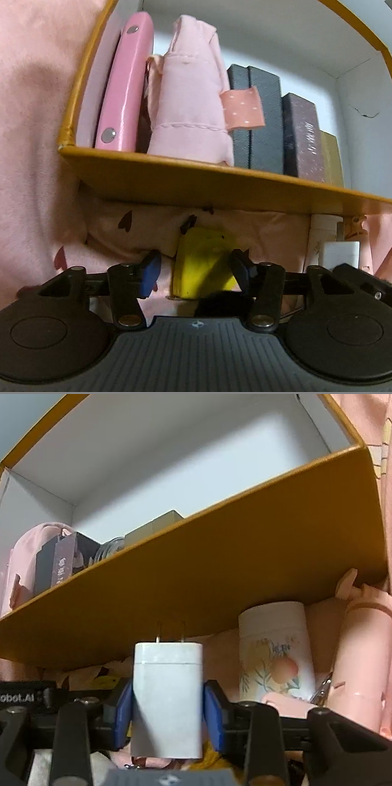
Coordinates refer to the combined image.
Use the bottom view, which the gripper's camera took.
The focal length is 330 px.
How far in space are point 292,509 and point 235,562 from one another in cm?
4.1

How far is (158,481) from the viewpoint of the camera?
31.8cm

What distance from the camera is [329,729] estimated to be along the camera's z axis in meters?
0.08

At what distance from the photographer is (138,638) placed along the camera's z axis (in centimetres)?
23.1

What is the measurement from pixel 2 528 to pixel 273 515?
0.923ft

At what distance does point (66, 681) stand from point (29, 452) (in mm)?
244

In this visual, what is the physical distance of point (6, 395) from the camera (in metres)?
1.08

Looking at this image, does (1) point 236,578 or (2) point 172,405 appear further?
(2) point 172,405

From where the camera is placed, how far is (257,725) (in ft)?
0.27

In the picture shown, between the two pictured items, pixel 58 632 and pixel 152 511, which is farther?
pixel 152 511

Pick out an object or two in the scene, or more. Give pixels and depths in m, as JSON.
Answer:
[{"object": "white charger", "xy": [167, 702], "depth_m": 0.129}]

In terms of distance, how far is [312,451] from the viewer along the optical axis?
0.760 ft

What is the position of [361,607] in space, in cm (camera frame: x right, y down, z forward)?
(8.4, 0.8, 15.5)

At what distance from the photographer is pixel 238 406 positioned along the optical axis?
29.1 cm

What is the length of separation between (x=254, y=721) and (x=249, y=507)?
0.233 ft

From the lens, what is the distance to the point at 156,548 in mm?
135

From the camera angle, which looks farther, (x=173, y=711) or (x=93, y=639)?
(x=93, y=639)

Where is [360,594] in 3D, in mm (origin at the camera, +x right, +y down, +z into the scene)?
(88, 1, 165)
